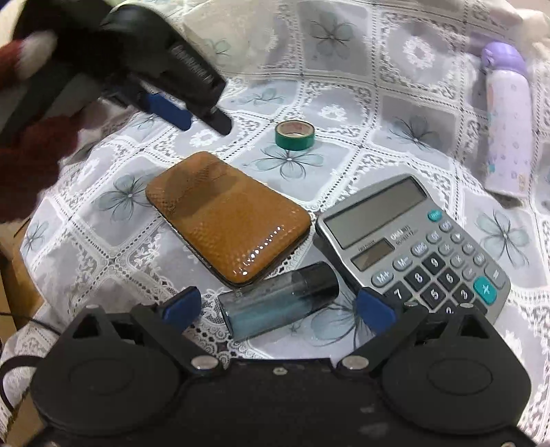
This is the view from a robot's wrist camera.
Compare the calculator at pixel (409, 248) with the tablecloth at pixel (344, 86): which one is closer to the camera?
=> The calculator is the nearer one.
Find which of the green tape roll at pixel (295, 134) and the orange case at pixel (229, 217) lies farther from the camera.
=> The green tape roll is farther.
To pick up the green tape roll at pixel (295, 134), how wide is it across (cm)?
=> I'd estimate 4.7 cm.
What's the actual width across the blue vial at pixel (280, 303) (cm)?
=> I'd estimate 2.6 cm.
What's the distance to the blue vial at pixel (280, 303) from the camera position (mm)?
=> Maybe 121 mm.
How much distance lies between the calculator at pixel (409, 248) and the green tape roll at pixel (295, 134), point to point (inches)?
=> It's about 7.3 in.
